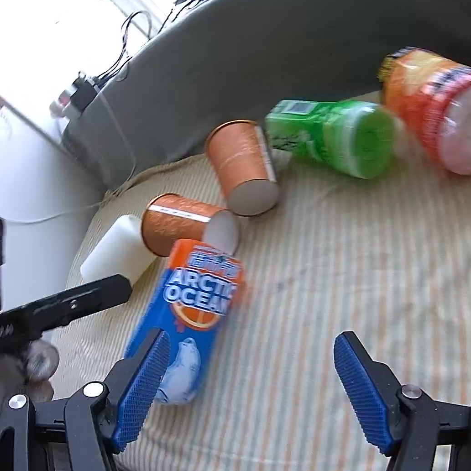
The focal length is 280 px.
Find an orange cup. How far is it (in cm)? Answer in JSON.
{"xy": [236, 149], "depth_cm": 25.8}
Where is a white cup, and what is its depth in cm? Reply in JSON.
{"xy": [119, 252], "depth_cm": 31.2}
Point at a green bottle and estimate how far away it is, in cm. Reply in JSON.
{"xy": [350, 136], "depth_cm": 18.5}
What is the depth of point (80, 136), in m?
0.492
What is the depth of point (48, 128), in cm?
51.0
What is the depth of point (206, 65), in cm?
32.8
